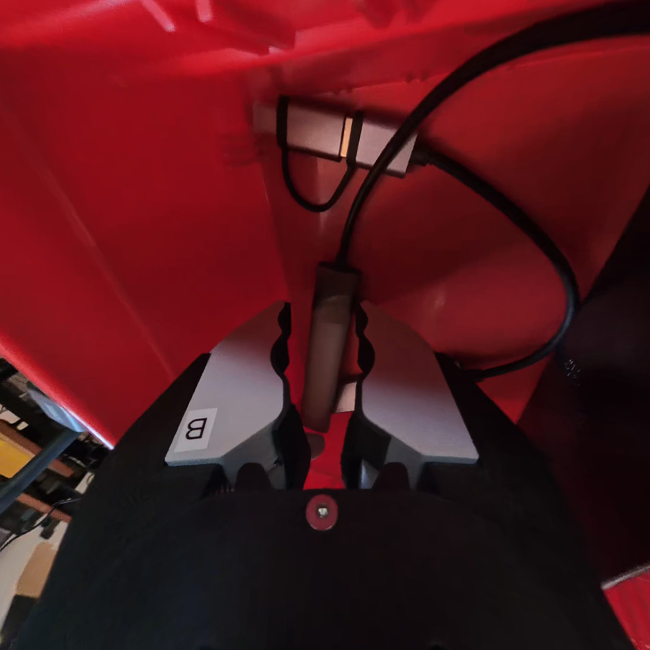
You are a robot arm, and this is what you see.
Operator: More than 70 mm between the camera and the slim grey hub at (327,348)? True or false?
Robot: True
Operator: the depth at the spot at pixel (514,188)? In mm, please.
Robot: 93
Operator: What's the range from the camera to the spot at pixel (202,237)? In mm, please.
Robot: 95
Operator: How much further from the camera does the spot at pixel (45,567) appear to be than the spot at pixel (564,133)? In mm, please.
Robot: 1564
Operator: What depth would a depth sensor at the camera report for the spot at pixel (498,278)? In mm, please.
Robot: 113
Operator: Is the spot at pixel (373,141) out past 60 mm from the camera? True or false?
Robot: True
